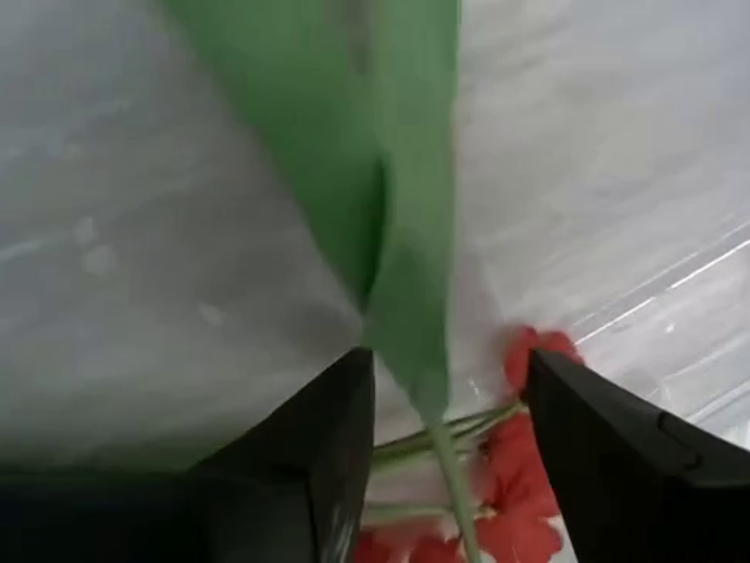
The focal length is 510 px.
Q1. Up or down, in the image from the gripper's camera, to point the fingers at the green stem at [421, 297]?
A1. up

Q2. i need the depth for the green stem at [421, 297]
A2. 106 mm

